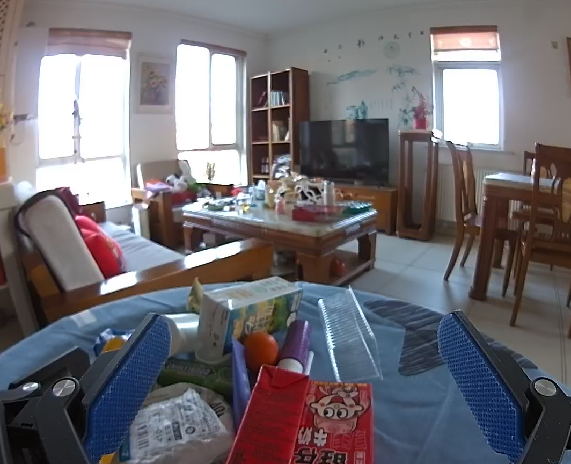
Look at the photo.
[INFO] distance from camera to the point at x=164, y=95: 139 in
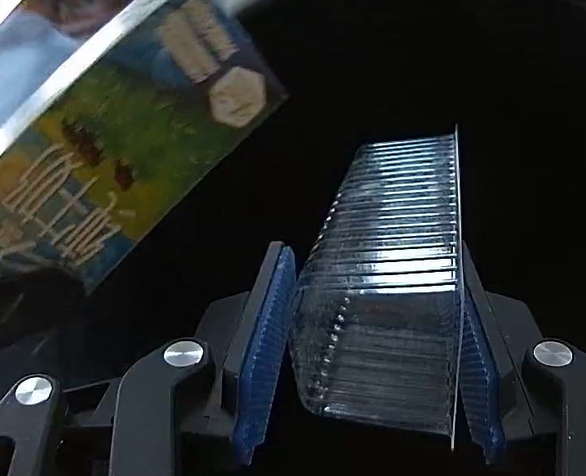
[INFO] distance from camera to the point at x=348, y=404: 4 in
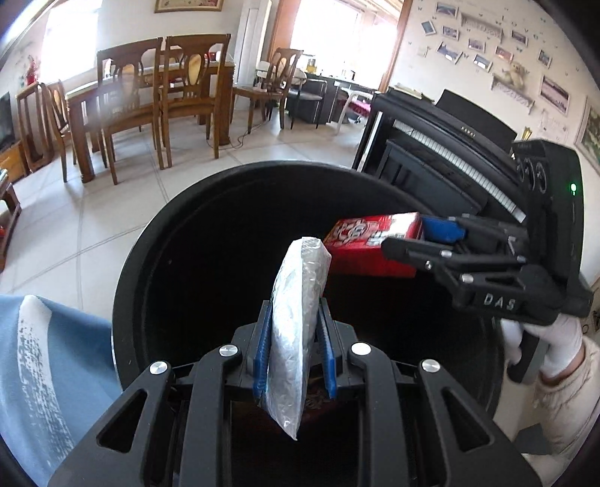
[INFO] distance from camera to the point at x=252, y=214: 8 in
